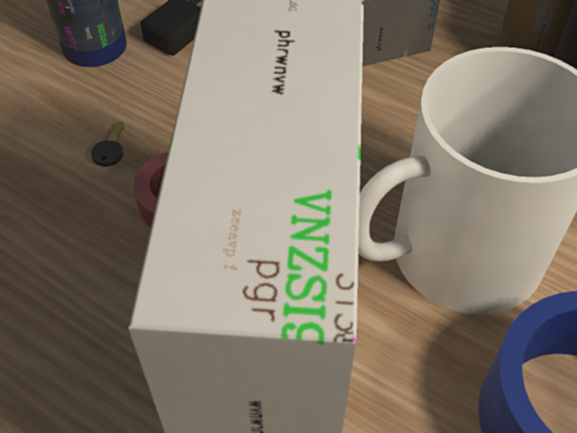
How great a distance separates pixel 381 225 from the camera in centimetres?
45.3

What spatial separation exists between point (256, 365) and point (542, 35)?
41.1 centimetres

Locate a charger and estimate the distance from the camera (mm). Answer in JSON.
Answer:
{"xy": [171, 25], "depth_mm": 534}

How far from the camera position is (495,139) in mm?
425

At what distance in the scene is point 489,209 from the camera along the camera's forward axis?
34.4 cm

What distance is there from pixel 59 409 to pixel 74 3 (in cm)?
26.4

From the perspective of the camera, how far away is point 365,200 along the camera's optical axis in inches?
14.11

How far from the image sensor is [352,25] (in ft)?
0.854

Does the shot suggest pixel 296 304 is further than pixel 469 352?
No

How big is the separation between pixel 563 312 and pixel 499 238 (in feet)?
0.157

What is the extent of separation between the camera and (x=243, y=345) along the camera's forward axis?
7.60 inches

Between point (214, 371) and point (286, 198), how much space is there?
52mm

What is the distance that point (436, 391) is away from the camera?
15.31 inches

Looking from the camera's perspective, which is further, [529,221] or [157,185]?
[157,185]

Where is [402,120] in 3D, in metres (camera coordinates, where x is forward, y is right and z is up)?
(0.506, 0.077, 0.065)

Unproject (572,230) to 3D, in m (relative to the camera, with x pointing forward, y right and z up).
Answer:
(0.451, 0.170, -0.008)

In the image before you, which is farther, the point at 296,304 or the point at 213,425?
the point at 213,425

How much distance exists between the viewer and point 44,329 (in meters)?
0.410
